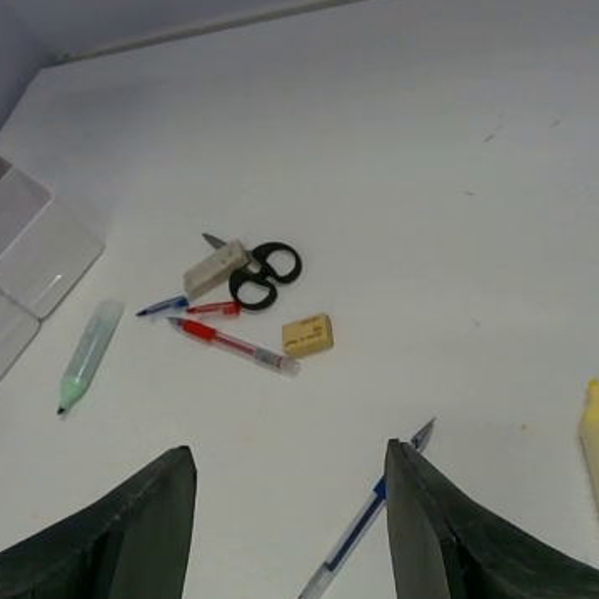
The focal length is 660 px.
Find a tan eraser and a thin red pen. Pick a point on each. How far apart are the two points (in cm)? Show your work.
Tan eraser: at (306, 337), depth ≈ 44.0 cm
Thin red pen: at (234, 344), depth ≈ 47.6 cm
Gap across the image ≈ 5.2 cm
Depth gap = 47.6 - 44.0 = 3.6 cm
Total distance = √(gap across the image² + depth gap²) = √(5.2² + 3.6²) = 6.3 cm
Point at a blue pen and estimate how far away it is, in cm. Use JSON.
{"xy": [351, 544], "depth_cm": 36.9}
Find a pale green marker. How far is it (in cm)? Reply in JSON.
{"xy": [87, 357], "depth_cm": 52.7}
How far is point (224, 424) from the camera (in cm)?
44.9
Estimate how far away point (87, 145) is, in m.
0.711
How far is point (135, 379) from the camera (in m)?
0.506
